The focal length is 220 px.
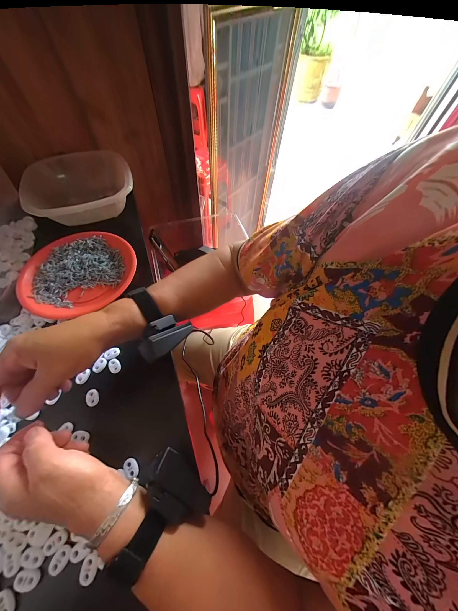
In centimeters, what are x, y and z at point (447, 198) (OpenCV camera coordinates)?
(14.2, -6.9, 14.0)

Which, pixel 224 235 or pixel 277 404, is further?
pixel 224 235

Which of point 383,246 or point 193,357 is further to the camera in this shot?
point 193,357

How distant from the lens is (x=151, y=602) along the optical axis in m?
0.18

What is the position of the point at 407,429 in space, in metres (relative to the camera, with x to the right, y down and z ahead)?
(0.116, 0.081, 0.141)

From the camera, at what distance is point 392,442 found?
146 mm

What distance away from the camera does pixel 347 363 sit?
0.572 ft

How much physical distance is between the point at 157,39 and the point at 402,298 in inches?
25.42

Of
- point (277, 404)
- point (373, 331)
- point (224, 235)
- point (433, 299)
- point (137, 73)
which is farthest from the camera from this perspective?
point (224, 235)

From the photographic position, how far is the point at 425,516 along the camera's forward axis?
123mm

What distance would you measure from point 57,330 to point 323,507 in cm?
28.7

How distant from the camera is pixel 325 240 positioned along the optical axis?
20.1cm

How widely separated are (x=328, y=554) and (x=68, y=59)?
0.78 meters

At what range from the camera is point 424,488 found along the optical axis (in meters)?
0.13

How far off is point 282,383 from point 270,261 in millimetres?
141

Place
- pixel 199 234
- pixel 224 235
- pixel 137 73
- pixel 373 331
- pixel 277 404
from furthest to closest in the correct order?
pixel 224 235
pixel 199 234
pixel 137 73
pixel 277 404
pixel 373 331

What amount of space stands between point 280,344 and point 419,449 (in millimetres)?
121

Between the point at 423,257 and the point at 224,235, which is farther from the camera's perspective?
the point at 224,235

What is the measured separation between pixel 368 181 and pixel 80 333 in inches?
12.03

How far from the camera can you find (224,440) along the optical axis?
1.242ft

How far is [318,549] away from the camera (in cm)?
16.0

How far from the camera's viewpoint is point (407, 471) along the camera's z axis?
138 millimetres

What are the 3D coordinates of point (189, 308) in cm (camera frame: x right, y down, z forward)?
(-5.5, 0.4, 30.3)
